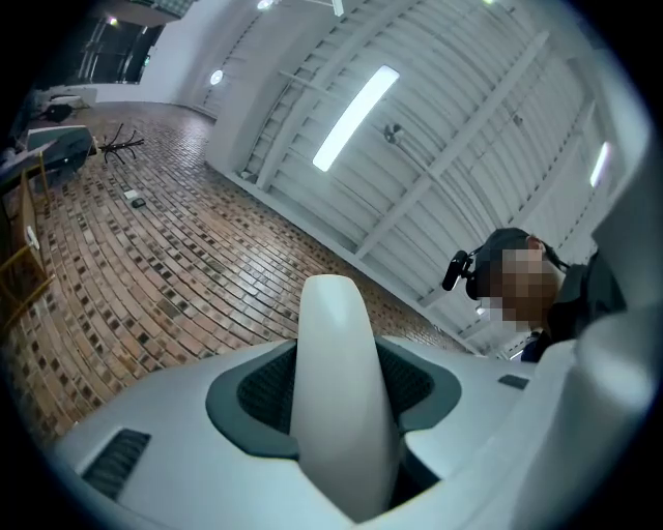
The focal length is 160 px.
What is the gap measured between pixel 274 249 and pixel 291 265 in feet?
0.63

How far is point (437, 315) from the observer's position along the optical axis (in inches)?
100.22

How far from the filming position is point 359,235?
2087 mm

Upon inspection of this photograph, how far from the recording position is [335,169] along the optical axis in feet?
5.51

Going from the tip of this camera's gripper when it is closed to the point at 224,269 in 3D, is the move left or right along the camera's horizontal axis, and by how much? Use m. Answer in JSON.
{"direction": "left", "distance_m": 0.662}

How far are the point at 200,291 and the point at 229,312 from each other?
19.0 centimetres

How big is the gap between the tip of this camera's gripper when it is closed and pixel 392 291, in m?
2.06

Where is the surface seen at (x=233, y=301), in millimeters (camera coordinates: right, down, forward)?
(-538, 209, 747)

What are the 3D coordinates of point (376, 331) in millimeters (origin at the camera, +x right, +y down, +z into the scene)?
(375, 601, 1271)

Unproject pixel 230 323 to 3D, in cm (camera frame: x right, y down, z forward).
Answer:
(-50.9, 30.0, 66.4)

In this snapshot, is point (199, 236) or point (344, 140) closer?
point (199, 236)

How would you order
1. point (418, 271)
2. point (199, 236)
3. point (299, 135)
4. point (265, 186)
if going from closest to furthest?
1. point (199, 236)
2. point (299, 135)
3. point (265, 186)
4. point (418, 271)

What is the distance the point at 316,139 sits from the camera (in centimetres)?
152.8

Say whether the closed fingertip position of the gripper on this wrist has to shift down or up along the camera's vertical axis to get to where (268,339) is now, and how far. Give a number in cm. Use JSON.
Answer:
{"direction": "down", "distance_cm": 34.4}

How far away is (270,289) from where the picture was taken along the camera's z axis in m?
0.95

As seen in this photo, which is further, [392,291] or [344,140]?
[392,291]

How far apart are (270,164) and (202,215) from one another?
41.30 inches

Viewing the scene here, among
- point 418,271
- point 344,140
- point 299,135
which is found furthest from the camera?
point 418,271

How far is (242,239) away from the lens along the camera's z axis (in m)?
1.07

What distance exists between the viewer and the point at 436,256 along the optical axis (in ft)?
6.65

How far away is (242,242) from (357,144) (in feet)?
5.13

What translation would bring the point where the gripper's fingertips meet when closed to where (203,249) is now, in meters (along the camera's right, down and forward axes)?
(-0.813, -0.134, 0.695)

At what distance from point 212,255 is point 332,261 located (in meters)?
1.07

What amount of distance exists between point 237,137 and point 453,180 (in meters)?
2.53

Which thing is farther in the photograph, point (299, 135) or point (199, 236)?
point (299, 135)

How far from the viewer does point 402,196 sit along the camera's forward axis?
171.2 centimetres

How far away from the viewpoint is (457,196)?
5.164 ft
